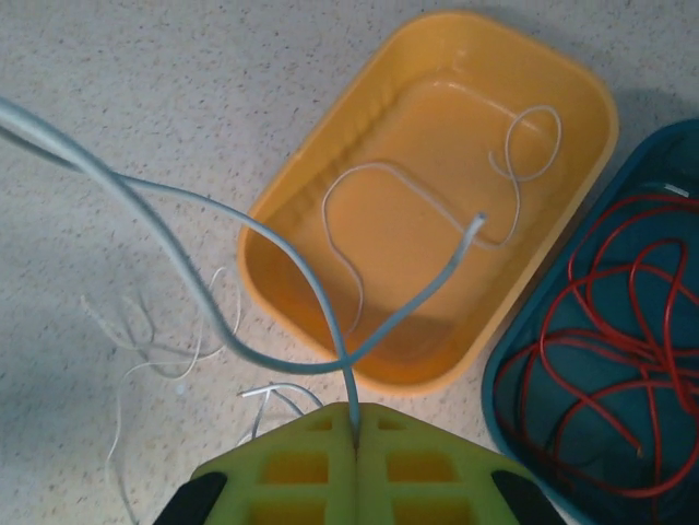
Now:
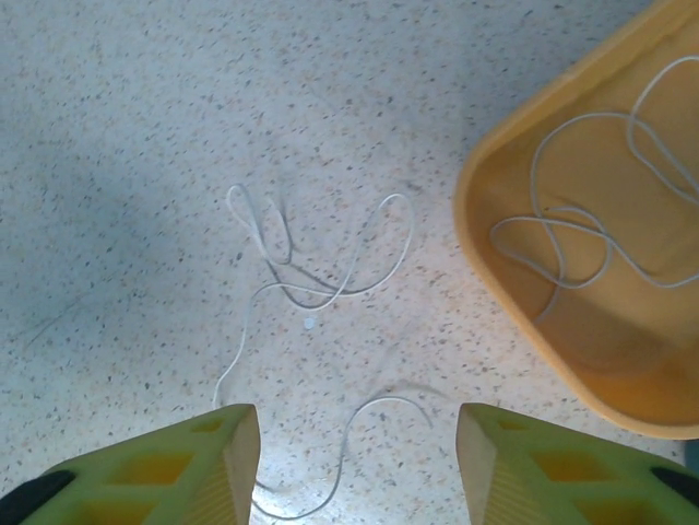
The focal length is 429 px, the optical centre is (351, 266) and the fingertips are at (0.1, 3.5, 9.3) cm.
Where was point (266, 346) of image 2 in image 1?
[149, 420]
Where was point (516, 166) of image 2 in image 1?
[306, 221]
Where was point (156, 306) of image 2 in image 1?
[50, 414]
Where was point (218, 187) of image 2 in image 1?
[87, 299]
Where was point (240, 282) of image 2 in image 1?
[119, 372]
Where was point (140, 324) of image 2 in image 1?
[38, 434]
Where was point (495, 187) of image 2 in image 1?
[298, 238]
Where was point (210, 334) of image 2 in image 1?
[100, 423]
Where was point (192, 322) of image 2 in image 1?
[83, 418]
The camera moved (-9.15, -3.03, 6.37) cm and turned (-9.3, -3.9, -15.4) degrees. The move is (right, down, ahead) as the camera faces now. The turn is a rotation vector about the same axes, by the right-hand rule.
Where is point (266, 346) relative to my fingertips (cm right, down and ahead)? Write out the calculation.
Same point in image 1: (149, 420)
Lens distortion: small
Without the rotation = (149, 420) rotated by (9.3, 3.9, 15.4) degrees = (167, 292)
Parallax in x = 167 - 266 = -99 px
Pixels from centre = 167 - 351 = -184 px
Depth = (focal length * move right - pixels from centre * move ahead) / parallax = (429 * (-9.15) - (-184) * 6.37) / (-99) = (-3925.35 - (-1172.08)) / (-99) = -2753.27 / (-99) = 27.8 cm
Right of the camera = (x - centre x) * depth / focal length = (266 - 351) * 27.8 / 429 = -5.5 cm
Down from the camera = (y - centre y) * depth / focal length = (346 - 266) * 27.8 / 429 = 5.2 cm
Offset = (right, down, depth) - fingertips = (-5.5, 5.2, 27.8) - (0.1, 3.5, 9.3) = (-5.6, 1.7, 18.5) cm
Would closing now pinch that exact spot? no
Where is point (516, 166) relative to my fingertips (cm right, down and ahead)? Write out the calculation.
Same point in image 1: (306, 221)
Lens distortion: small
Without the rotation = (306, 221) rotated by (9.3, 3.9, 15.4) degrees = (358, 143)
Parallax in x = 358 - 516 = -158 px
Pixels from centre = 358 - 351 = 7 px
Depth = (focal length * move right - pixels from centre * move ahead) / parallax = (429 * (-9.15) - 7 * 6.37) / (-158) = (-3925.35 - 44.59) / (-158) = -3969.94 / (-158) = 25.1 cm
Right of the camera = (x - centre x) * depth / focal length = (516 - 351) * 25.1 / 429 = 9.7 cm
Down from the camera = (y - centre y) * depth / focal length = (166 - 266) * 25.1 / 429 = -5.9 cm
Offset = (right, down, depth) - fingertips = (9.7, -5.9, 25.1) - (0.1, 3.5, 9.3) = (9.6, -9.4, 15.8) cm
Would closing now pinch that exact spot? no
